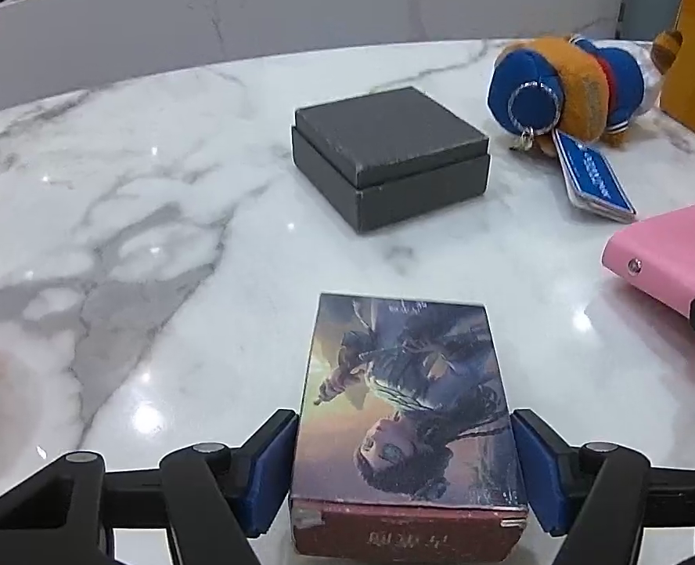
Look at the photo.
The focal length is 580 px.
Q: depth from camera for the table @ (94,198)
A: 29.3 cm
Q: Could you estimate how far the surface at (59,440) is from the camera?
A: 18.1 cm
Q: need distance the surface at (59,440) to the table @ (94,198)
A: 15.3 cm
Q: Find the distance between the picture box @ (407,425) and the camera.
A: 13.2 cm
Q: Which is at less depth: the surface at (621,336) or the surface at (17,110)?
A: the surface at (621,336)
